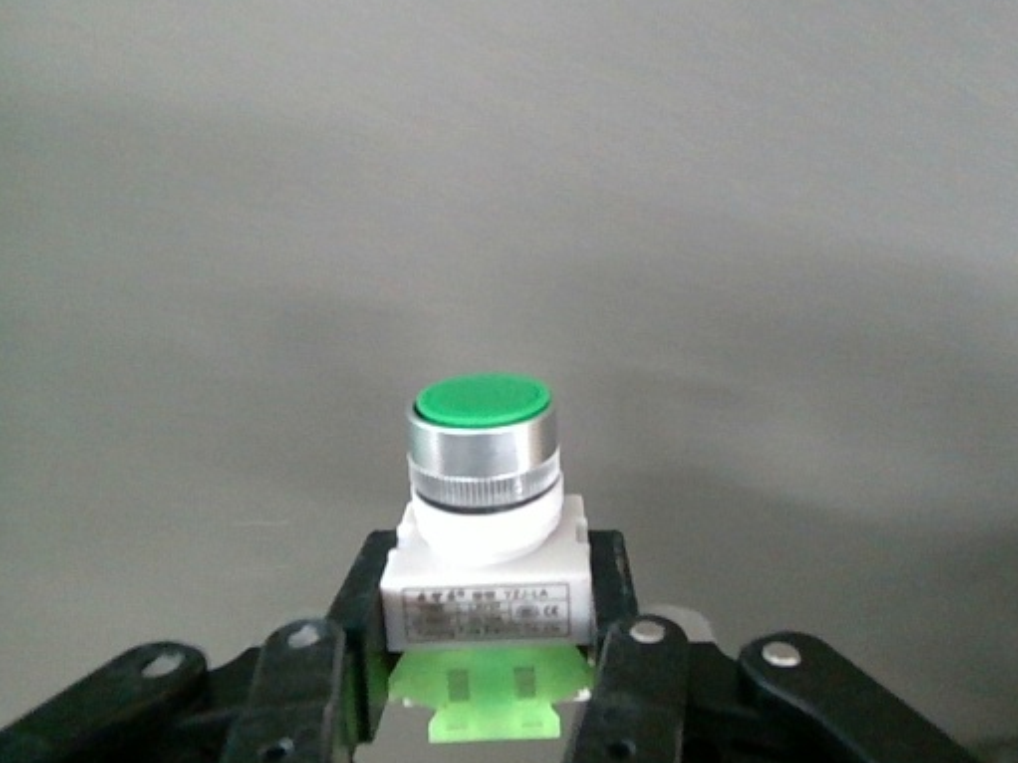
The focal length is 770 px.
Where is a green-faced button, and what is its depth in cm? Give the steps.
Pixel: (493, 399)
Edge pixels: (417, 400), (550, 400)
Size in the image = 550 - 417 = 133 px
True size: about 2.5 cm
Distance = focal length * true size / size in the image = 770 * 2.5 / 133 = 14.5 cm
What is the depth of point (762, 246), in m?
0.210
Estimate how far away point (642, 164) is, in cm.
20.8
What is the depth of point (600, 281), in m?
0.218
